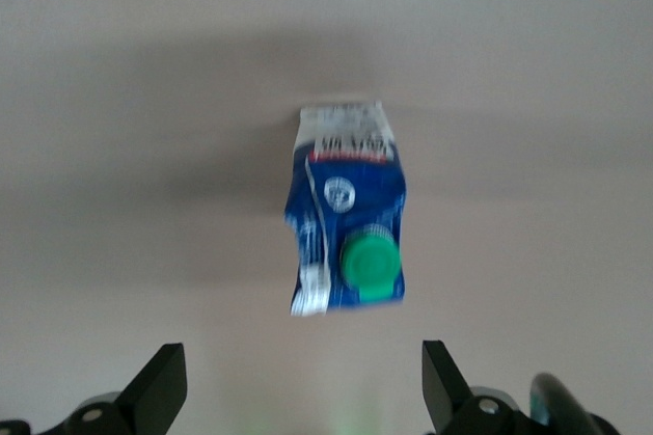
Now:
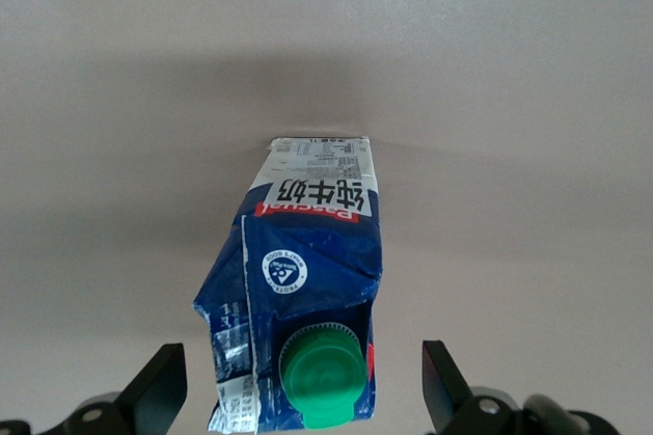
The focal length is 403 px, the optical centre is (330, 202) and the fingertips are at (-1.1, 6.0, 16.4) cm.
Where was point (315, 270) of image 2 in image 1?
[360, 191]
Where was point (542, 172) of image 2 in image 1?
[528, 123]
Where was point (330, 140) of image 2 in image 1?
[349, 106]
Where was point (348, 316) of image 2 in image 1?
[385, 221]
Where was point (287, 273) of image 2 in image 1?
[341, 194]
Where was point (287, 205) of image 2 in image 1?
[331, 153]
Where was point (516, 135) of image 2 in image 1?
[504, 93]
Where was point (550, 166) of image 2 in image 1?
[535, 117]
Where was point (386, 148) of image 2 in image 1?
[396, 111]
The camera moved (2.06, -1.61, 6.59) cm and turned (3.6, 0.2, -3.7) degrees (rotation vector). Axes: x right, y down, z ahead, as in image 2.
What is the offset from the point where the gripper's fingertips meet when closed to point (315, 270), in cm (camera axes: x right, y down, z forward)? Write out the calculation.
In image 1: (360, 191)
Lens distortion: small
Without the rotation = (360, 191) rotated by (-3.6, -0.2, 3.7) degrees = (358, 218)
Parallax in y = 218 − 270 = -52 px
Pixels from centre = 218 − 202 = 16 px
Depth = (focal length × move down − pixels from centre × move ahead) / parallax = (403 × (-1.61) − 16 × 6.59) / (-52) = (-648.83 − 105.44) / (-52) = -754.27 / (-52) = 14.5 cm
Right of the camera = (x − centre x) × depth / focal length = (315 − 330) × 14.5 / 403 = -0.5 cm
Down from the camera = (y − centre y) × depth / focal length = (270 − 202) × 14.5 / 403 = 2.4 cm
Offset = (right, down, depth) − fingertips = (-0.5, 2.4, 14.5) − (-1.1, 6.0, 16.4) = (0.6, -3.6, -1.9) cm
Between the fingers? no
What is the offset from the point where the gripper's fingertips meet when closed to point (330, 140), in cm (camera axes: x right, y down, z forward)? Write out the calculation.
In image 1: (349, 106)
Lens distortion: small
Without the rotation = (349, 106) rotated by (-3.6, -0.2, 3.7) degrees = (353, 134)
Parallax in x = 353 − 330 = 23 px
Pixels from centre = 353 − 330 = 23 px
Depth = (focal length × move right − pixels from centre × move ahead) / parallax = (403 × 2.06 − 23 × 6.59) / 23 = (830.18 − 151.57) / 23 = 678.61 / 23 = 29.5 cm
Right of the camera = (x − centre x) × depth / focal length = (330 − 330) × 29.5 / 403 = 0.0 cm
Down from the camera = (y − centre y) × depth / focal length = (140 − 202) × 29.5 / 403 = -4.5 cm
Offset = (right, down, depth) − fingertips = (0.0, -4.5, 29.5) − (-1.1, 6.0, 16.4) = (1.1, -10.5, 13.1) cm
Between the fingers? no
